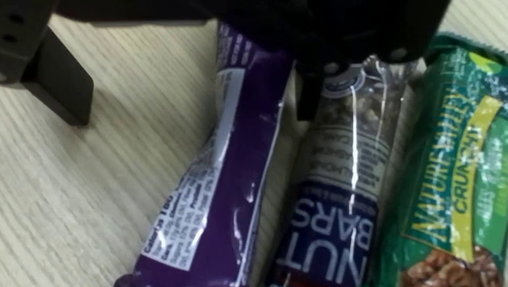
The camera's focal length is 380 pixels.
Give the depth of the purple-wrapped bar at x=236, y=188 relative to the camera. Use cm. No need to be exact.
13
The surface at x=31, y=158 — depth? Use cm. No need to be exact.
15
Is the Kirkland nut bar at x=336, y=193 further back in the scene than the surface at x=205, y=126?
No
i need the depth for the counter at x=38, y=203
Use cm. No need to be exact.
15
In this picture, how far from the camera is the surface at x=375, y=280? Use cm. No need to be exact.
13
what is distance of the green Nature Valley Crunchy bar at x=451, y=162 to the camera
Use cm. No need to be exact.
13
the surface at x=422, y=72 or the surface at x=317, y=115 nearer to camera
surface at x=317, y=115
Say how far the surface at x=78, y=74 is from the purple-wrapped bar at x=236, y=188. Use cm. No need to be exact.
8
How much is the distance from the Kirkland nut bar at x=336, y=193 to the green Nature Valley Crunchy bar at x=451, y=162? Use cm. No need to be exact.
4
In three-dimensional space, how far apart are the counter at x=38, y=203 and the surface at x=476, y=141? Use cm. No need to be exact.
16
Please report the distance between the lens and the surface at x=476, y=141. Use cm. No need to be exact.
14
